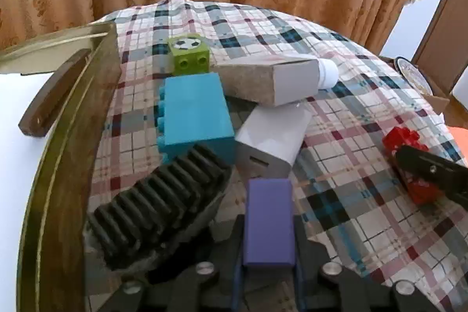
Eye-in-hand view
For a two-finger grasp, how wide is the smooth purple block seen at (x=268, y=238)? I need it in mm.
Something like 19 millimetres.
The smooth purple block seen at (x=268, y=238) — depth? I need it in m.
I'd say 0.088 metres.
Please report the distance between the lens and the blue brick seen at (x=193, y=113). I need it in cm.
The depth is 13.2 centimetres.
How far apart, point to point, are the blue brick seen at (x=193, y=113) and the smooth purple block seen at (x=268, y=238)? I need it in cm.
~8.4 centimetres
